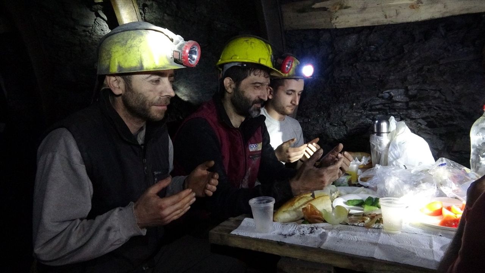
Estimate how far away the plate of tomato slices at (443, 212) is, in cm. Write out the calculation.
Edge pixels: (419, 210), (463, 210)
Physical size ≈ 28.3 cm
Size in pixels = 463 - 419 = 44 px
Focal length ≈ 290 px
Distance from the camera = focal length * physical size / size in pixels = 290 * 28.3 / 44 = 186.5 cm
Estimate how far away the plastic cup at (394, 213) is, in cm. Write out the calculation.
Edge pixels: (392, 197), (392, 233)
Physical size ≈ 21.1 cm
Size in pixels = 233 - 197 = 36 px
Distance from the camera = focal length * physical size / size in pixels = 290 * 21.1 / 36 = 170.0 cm
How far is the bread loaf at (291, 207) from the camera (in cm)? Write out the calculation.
Edge pixels: (273, 221), (313, 195)
Physical size ≈ 33.1 cm
Size in pixels = sqrt((313 - 273)^2 + (221 - 195)^2) = 48 px
Distance from the camera = focal length * physical size / size in pixels = 290 * 33.1 / 48 = 200.0 cm
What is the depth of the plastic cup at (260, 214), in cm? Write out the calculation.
Edge pixels: (262, 196), (262, 233)
Physical size ≈ 23.3 cm
Size in pixels = 233 - 196 = 37 px
Distance from the camera = focal length * physical size / size in pixels = 290 * 23.3 / 37 = 182.6 cm
